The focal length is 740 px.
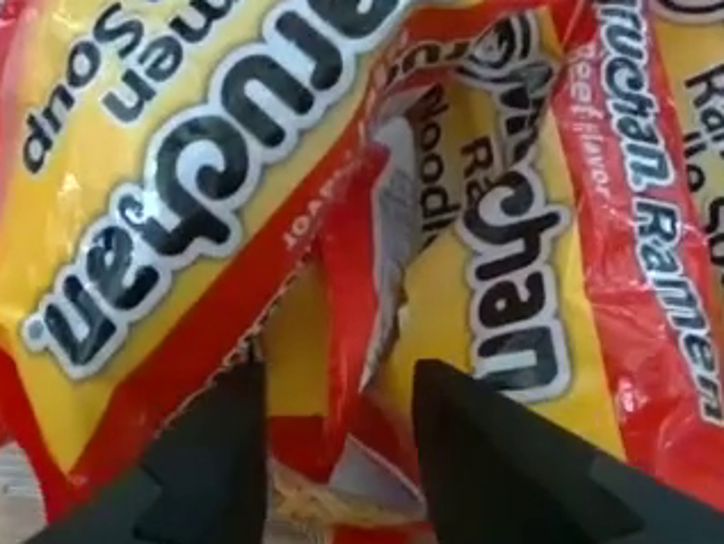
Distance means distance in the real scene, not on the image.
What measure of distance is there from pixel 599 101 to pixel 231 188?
0.233 feet

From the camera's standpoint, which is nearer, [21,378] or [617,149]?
[21,378]

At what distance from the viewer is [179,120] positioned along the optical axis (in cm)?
9.5

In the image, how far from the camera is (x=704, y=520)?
0.212 feet

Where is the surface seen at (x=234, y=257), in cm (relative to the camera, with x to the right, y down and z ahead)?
(-1.7, -0.2, 9.7)

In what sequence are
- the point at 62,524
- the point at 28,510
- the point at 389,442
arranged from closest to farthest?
the point at 62,524 → the point at 389,442 → the point at 28,510

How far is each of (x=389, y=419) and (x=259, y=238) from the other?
0.044 metres

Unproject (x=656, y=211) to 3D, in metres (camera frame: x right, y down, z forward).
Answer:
(0.046, -0.010, 0.124)

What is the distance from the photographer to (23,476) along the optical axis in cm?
19.5

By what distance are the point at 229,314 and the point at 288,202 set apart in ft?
0.056

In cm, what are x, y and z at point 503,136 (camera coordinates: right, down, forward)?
(2.6, -2.6, 14.3)

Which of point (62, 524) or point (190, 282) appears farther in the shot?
point (190, 282)

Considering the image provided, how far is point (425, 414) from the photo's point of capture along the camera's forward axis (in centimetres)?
9.9

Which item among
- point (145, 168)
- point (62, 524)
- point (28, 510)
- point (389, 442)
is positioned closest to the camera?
point (62, 524)

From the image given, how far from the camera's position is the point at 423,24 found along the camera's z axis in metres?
0.103

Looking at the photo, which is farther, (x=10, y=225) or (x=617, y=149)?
(x=617, y=149)

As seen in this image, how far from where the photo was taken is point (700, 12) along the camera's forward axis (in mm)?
151

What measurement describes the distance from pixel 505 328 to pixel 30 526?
146 millimetres

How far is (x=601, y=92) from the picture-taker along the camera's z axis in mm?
134

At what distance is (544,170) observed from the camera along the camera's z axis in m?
0.125

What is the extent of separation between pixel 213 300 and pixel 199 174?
17mm

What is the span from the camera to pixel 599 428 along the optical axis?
0.342ft

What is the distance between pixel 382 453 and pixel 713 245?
0.071 meters
